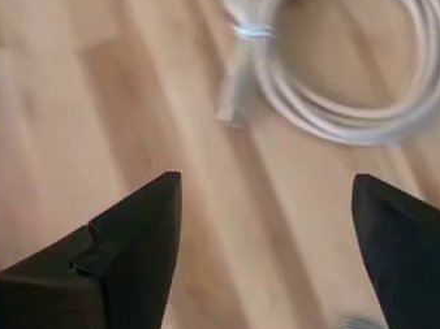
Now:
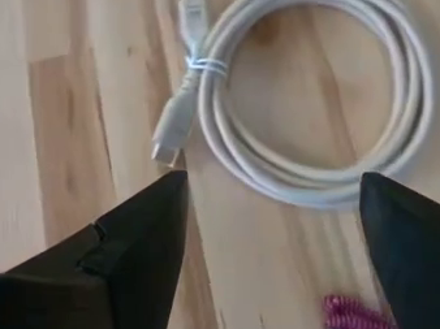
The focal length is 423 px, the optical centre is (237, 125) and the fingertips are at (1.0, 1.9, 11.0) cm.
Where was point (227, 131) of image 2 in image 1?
[288, 87]
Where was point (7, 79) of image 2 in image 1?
[61, 68]
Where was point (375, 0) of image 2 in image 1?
out of view
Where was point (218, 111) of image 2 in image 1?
[277, 70]
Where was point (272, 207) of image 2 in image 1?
[331, 149]
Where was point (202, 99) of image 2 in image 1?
[261, 62]
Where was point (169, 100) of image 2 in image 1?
[229, 67]
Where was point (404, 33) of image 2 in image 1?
out of view
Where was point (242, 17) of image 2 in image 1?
out of view
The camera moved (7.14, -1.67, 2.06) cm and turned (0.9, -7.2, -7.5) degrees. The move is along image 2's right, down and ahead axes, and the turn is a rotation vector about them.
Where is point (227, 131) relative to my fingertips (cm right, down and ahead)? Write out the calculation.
In image 1: (288, 87)
Lens distortion: small
Corrected for the turn = (288, 87) rotated by (-0.9, 7.2, 7.5) degrees = (347, 104)
Parallax in x = 347 - 227 = 120 px
Pixels from centre = 347 - 237 = 110 px
Depth = (focal length * move right - pixels from centre * move ahead) / parallax = (423 * 7.14 - 110 * 2.06) / 120 = (3020.22 - 226.6) / 120 = 2793.62 / 120 = 23.3 cm
Right of the camera = (x - centre x) * depth / focal length = (227 - 237) * 23.3 / 423 = -0.6 cm
Down from the camera = (y - centre y) * depth / focal length = (131 - 125) * 23.3 / 423 = 0.3 cm
Offset = (right, down, depth) - fingertips = (-0.6, 0.3, 23.3) - (1.0, 1.9, 11.0) = (-1.6, -1.6, 12.3) cm
Would the fingertips close on that exact spot? no
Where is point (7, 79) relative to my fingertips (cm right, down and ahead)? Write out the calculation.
In image 1: (61, 68)
Lens distortion: small
Corrected for the turn = (61, 68) rotated by (-0.9, 7.2, 7.5) degrees = (129, 59)
Parallax in x = 129 - 7 = 122 px
Pixels from centre = 129 - 237 = -108 px
Depth = (focal length * move right - pixels from centre * move ahead) / parallax = (423 * 7.14 - (-108) * 2.06) / 122 = (3020.22 - (-222.48)) / 122 = 3242.7 / 122 = 26.6 cm
Right of the camera = (x - centre x) * depth / focal length = (7 - 237) * 26.6 / 423 = -14.5 cm
Down from the camera = (y - centre y) * depth / focal length = (79 - 125) * 26.6 / 423 = -2.9 cm
Offset = (right, down, depth) - fingertips = (-14.5, -2.9, 26.6) - (1.0, 1.9, 11.0) = (-15.5, -4.8, 15.6) cm
Would the fingertips close on that exact spot? no
